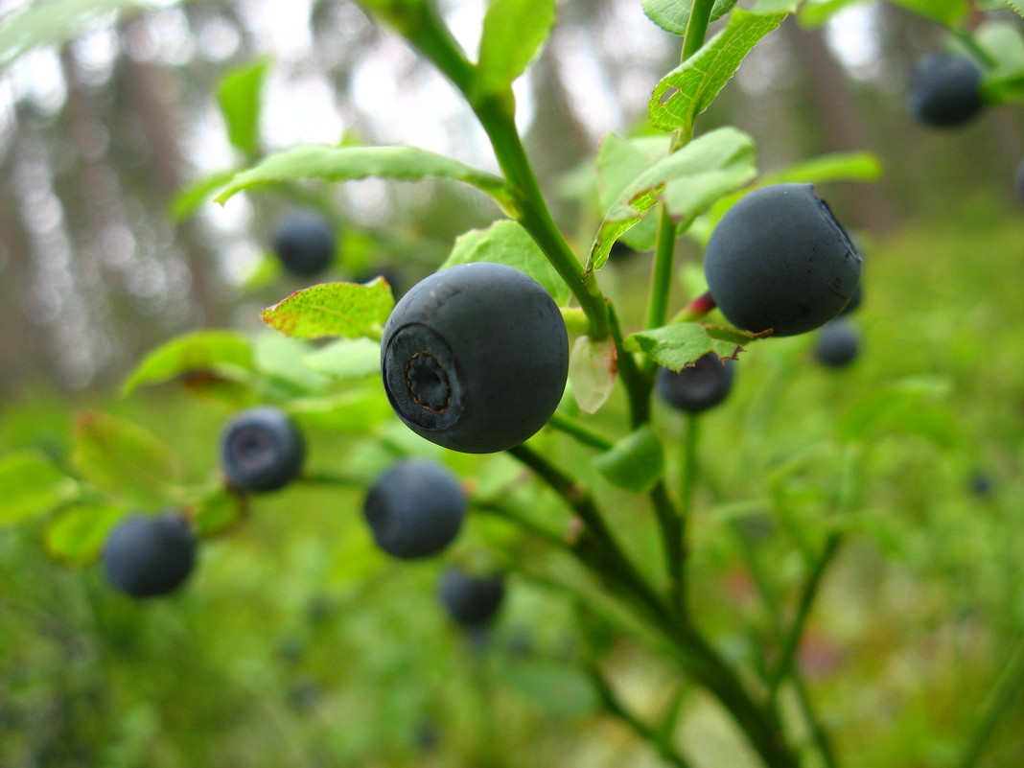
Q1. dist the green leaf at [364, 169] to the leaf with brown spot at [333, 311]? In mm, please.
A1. Looks like 10 millimetres.

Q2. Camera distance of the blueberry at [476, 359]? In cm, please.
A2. The blueberry at [476, 359] sits about 3.8 centimetres away.

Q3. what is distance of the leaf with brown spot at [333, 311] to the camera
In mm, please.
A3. The depth is 45 millimetres.

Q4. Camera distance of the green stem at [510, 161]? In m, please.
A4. The green stem at [510, 161] sits about 0.039 metres away.

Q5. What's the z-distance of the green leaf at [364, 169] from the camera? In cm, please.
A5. The depth is 3.7 centimetres.

